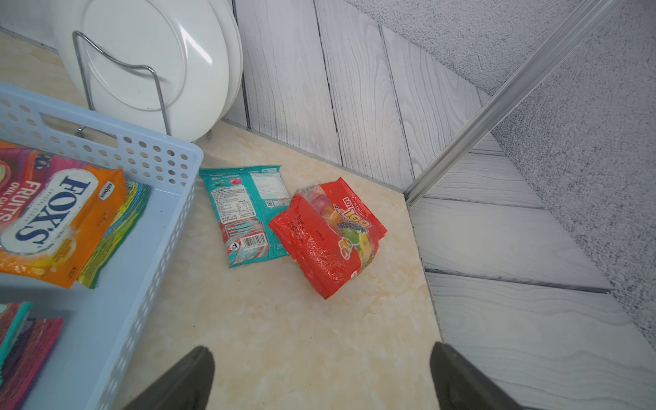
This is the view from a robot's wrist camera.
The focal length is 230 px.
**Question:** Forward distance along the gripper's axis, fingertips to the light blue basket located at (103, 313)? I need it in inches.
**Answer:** Still 3.8 inches.

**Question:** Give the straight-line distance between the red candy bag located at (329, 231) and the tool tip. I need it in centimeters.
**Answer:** Approximately 23.3 centimeters.

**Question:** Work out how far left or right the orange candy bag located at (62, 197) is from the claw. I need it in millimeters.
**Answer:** It comes to 259 millimeters to the left.

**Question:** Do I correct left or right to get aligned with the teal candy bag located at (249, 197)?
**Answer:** Pretty sure it's left.

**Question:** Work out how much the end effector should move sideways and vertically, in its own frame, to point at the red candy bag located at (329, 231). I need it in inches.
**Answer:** Aligning the claw with the red candy bag located at (329, 231) in the end effector's frame takes 0.2 inches to the right and 2.9 inches down.

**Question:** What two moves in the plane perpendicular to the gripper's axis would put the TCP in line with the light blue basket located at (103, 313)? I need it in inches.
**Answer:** It's 8.5 inches to the left and 3.5 inches down.

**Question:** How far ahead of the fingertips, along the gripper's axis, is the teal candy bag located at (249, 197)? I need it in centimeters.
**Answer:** The teal candy bag located at (249, 197): 26.7 centimeters.

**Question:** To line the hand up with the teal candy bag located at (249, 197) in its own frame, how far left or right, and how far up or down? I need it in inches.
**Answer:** To line the gripper up with the teal candy bag located at (249, 197) in its own frame, it should move 4.6 inches to the left and 1.7 inches down.

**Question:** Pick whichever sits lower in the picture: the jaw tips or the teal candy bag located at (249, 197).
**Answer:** The jaw tips are lower in the picture.

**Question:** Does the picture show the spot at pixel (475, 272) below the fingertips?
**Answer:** No.

